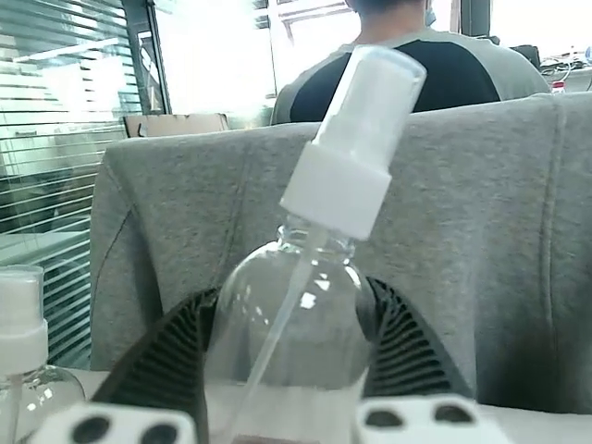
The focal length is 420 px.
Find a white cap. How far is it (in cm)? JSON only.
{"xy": [339, 180], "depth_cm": 9.3}
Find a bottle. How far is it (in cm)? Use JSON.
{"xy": [38, 388], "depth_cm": 17.9}
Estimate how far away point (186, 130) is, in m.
1.149
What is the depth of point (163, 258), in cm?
37.3
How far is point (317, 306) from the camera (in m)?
0.099
